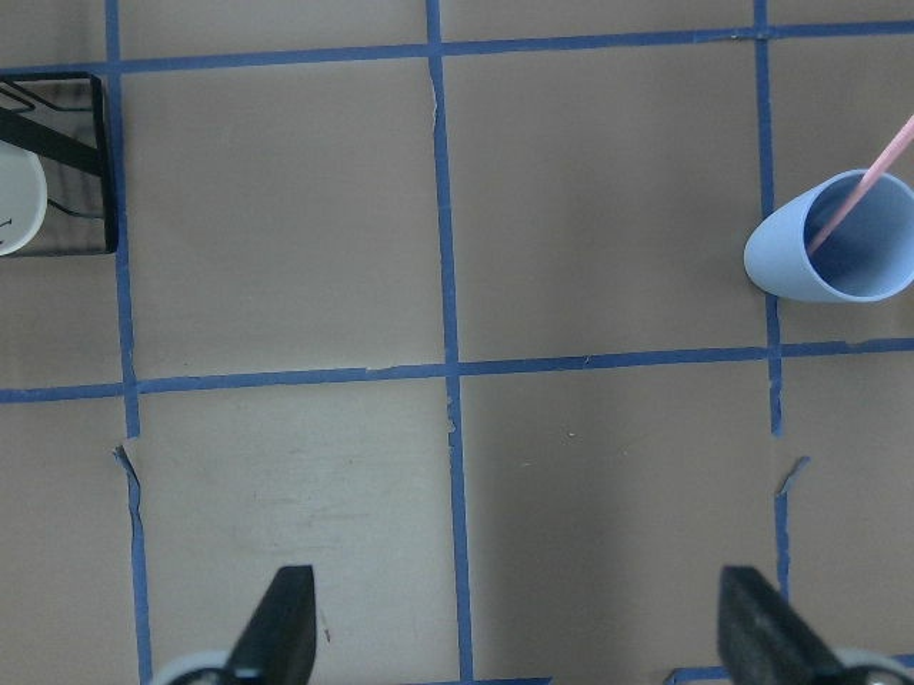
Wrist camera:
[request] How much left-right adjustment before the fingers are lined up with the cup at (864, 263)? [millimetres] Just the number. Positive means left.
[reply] -252
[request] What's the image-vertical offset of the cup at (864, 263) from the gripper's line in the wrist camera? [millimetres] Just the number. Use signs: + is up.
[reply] 80
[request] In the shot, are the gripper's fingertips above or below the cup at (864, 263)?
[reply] below
